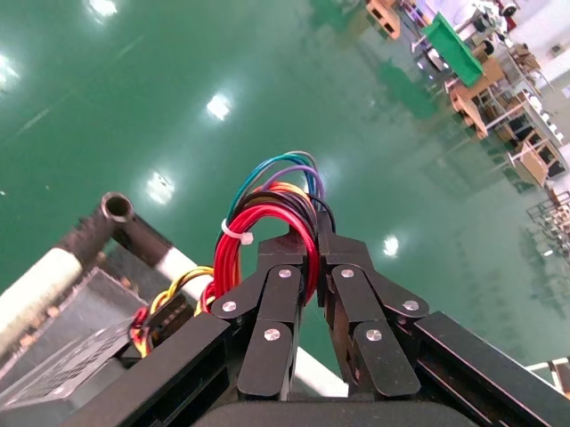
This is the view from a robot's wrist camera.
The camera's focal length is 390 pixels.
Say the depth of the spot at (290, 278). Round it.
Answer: Somewhere near 0.1 meters.
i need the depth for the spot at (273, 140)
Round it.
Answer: About 1.9 meters.
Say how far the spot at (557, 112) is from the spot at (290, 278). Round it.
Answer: The distance is about 5.0 meters.
